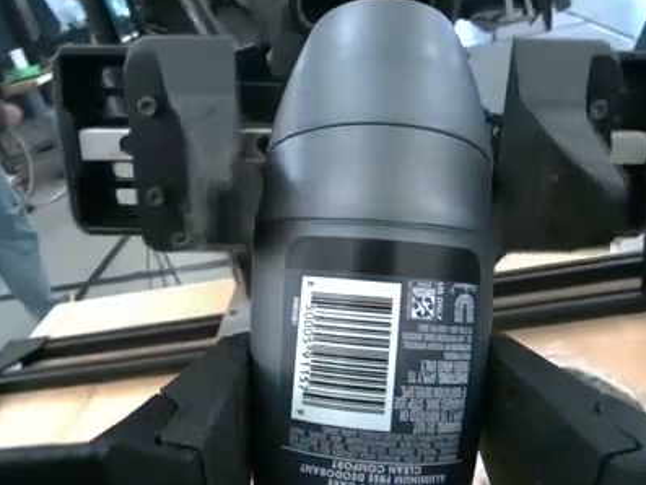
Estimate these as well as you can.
What depth does the camera see the spot at column 298, row 114 at? Answer in centimeters. Answer in a sentence.
=> The spot at column 298, row 114 lies at roughly 9.4cm from the camera.
Depth of the dark grey deodorant stick at column 371, row 282 from the viewer? Answer in centimeters. Answer in a sentence.
=> The range from the camera to the dark grey deodorant stick at column 371, row 282 is 8.1cm.
Tell me by how much the spot at column 157, row 384 is farther from the camera than the table at column 620, row 360. Answer in centimeters. Answer in a sentence.
=> From the camera, the spot at column 157, row 384 is more distant than the table at column 620, row 360 by 11.5cm.
Tell me which of the spot at column 152, row 215 and the spot at column 270, row 293 sits nearer to the lens. Answer in a sentence.
=> In the depth comparison of the spot at column 152, row 215 and the spot at column 270, row 293, the closer one is the spot at column 270, row 293.
